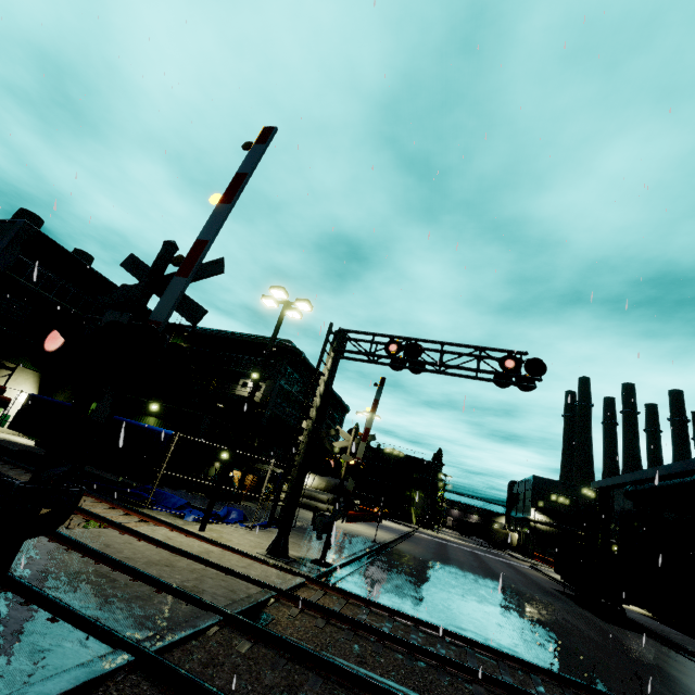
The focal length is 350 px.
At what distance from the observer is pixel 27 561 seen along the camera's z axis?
21.1 feet

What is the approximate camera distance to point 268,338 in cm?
3650

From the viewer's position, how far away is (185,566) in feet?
28.1

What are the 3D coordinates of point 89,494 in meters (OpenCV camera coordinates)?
(-9.65, 5.51, 13.01)

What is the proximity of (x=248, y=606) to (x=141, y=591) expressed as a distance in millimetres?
2082

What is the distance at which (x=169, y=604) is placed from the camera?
6367 millimetres

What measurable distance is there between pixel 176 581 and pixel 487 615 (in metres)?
12.1

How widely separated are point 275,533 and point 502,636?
32.4 ft

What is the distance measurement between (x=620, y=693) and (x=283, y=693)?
1004 cm

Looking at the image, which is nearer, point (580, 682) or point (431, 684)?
point (431, 684)

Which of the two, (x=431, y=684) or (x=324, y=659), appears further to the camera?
(x=431, y=684)

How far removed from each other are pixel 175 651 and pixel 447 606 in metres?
11.4

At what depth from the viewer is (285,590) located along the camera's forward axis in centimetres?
845

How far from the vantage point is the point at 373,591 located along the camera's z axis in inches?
483

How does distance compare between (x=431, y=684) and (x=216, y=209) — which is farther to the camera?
(x=431, y=684)

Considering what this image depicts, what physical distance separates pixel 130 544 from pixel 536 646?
12768 mm

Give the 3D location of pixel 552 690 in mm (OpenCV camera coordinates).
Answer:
(4614, 7722, 7832)

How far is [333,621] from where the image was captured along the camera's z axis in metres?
8.16

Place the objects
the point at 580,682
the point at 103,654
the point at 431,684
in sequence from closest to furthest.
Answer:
the point at 103,654 < the point at 431,684 < the point at 580,682

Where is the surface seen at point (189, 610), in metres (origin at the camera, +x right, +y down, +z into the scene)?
(-2.88, 4.80, 6.33)

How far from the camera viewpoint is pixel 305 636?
718 cm

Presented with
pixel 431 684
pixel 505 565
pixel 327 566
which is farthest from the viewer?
pixel 505 565

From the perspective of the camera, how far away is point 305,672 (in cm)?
561
